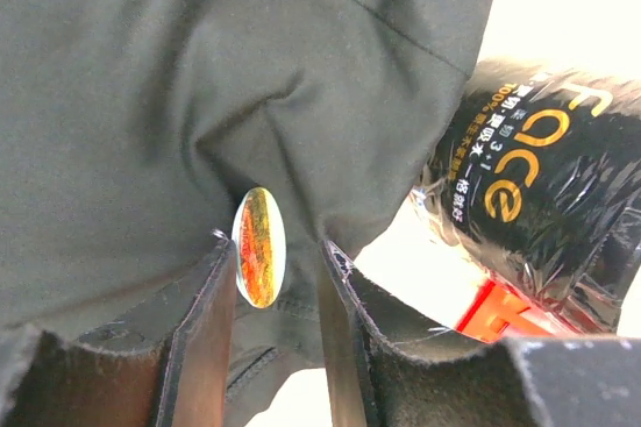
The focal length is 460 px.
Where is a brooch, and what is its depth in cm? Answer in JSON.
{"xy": [258, 247], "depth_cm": 17.4}
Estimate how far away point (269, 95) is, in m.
0.166
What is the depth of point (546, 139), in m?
0.151
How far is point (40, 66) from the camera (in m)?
0.142
